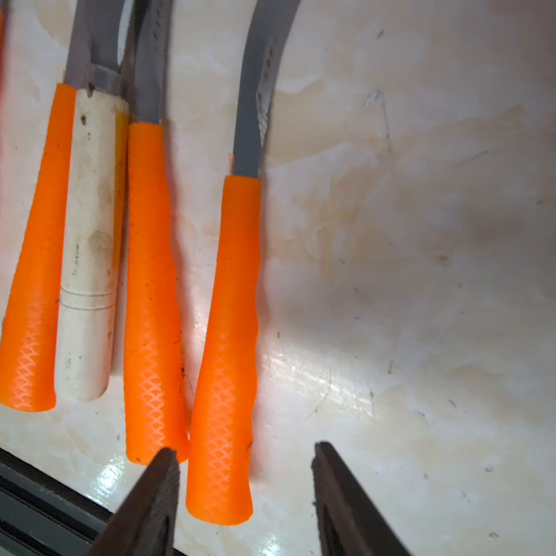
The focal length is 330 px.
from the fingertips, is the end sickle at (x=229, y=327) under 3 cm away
no
